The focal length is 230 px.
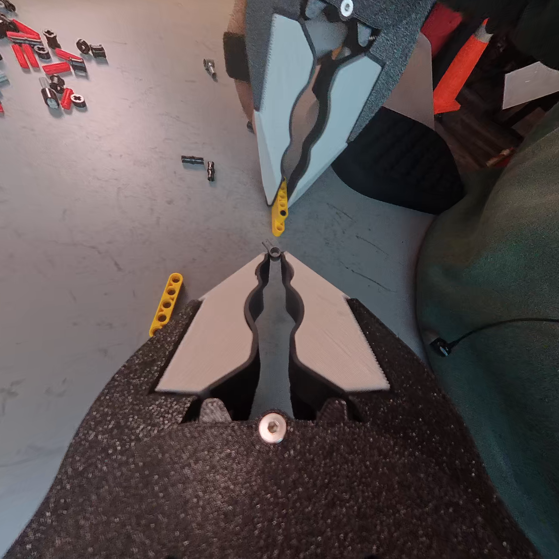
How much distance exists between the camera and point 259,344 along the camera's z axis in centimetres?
15.5

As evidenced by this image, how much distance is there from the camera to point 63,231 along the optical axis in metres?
0.136

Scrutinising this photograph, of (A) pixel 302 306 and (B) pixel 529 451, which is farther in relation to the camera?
(B) pixel 529 451

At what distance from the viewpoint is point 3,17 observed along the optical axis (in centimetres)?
15.7

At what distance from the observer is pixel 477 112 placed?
236.4 cm

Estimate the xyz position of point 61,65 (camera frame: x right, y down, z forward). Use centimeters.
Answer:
(-15.2, -14.9, 16.3)

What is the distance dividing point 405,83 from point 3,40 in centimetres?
45.2

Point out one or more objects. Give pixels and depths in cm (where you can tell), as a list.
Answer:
- shorter yellow beam [166, 304]: 14.2 cm
- small dark grey pin connector [274, 248]

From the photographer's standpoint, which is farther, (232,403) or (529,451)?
(529,451)

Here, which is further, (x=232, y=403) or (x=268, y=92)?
(x=268, y=92)

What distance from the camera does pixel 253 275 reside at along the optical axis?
0.112 meters

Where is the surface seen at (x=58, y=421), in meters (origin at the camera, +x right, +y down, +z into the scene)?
(-0.104, 0.067, 0.110)

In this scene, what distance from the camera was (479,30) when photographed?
1.376 m

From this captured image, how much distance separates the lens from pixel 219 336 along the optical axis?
3.13 inches

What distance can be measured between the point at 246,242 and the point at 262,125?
0.248 ft

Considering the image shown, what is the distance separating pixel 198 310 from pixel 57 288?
0.095 meters

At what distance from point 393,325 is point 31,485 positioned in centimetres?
23.2

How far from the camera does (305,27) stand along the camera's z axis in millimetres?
117
